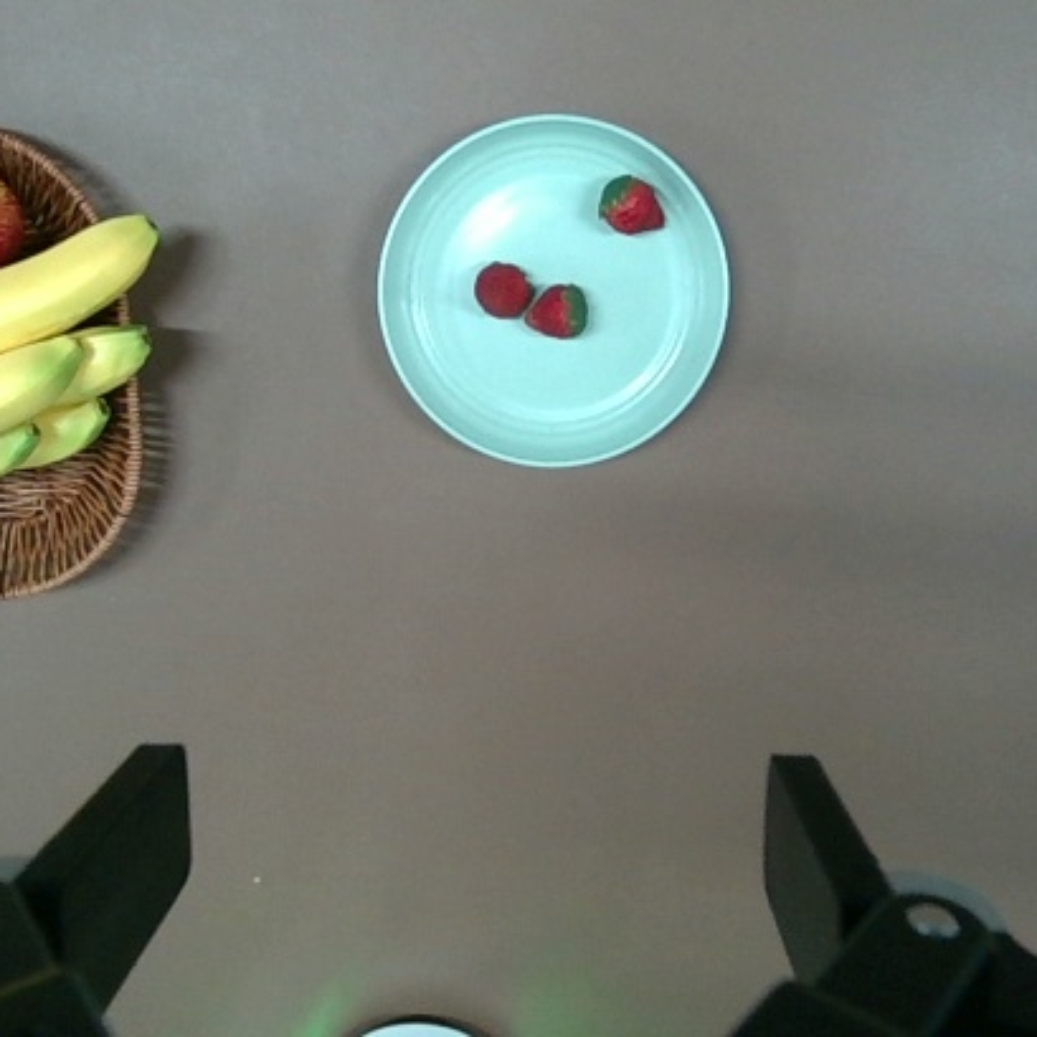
Q1. Determine whether the plate at [513, 193] is narrower than 20 inches. (Y/N)
A1. Y

Q2. Let me check the distance from the red strawberry at [630, 206] to the plate at [513, 193].
A2. 2.8 inches

